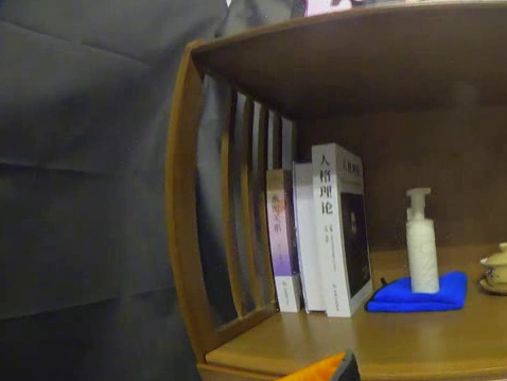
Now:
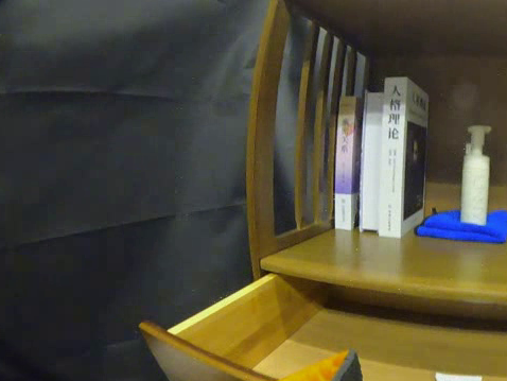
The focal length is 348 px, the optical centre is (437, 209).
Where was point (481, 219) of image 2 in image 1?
[433, 286]
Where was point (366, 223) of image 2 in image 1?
[312, 304]
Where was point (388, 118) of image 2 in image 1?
[320, 191]
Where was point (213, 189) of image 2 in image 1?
[154, 268]
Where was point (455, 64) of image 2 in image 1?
[384, 121]
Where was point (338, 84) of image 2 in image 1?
[264, 155]
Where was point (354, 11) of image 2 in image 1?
[275, 71]
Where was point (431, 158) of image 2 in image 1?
[371, 228]
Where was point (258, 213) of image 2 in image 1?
[193, 307]
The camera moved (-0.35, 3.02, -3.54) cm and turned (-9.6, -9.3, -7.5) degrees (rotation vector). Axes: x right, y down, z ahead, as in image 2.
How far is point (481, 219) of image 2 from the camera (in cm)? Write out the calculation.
Same point in image 1: (433, 286)
Lens distortion: too large to triangulate
Estimated depth ≈ 57.1 cm
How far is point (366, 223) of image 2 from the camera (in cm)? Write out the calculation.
Same point in image 1: (312, 304)
Lens distortion: too large to triangulate
Estimated depth ≈ 54.4 cm
